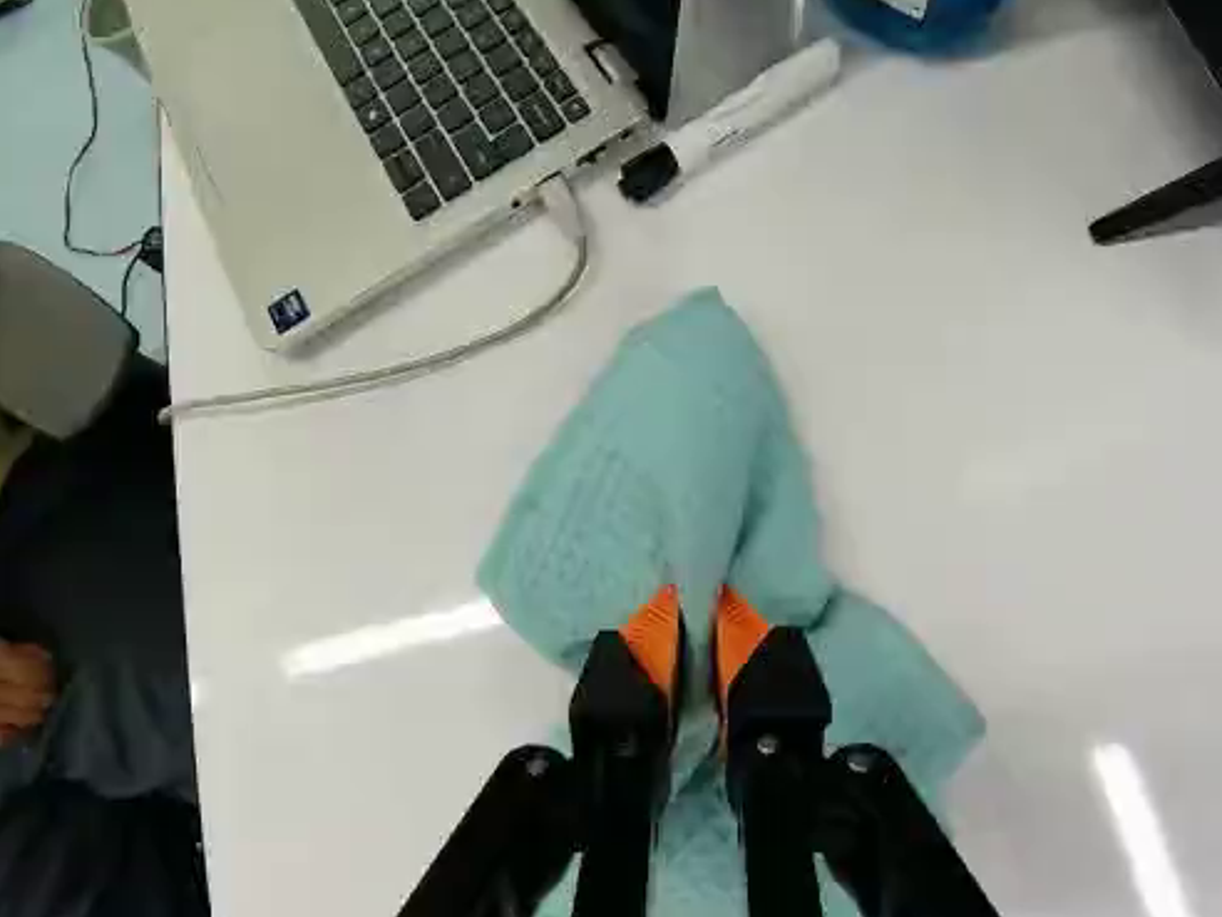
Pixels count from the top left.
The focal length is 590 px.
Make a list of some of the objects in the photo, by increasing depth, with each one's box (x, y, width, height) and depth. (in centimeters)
white marker: [618, 40, 222, 164]; 27.2 cm
white cable: [159, 176, 432, 249]; 27.8 cm

